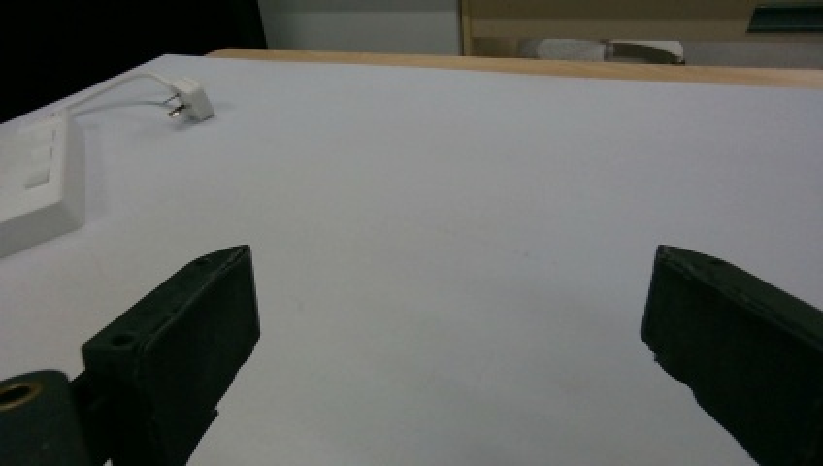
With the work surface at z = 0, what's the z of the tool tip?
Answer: 7.6 centimetres
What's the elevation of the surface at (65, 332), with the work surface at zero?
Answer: 0.0 centimetres
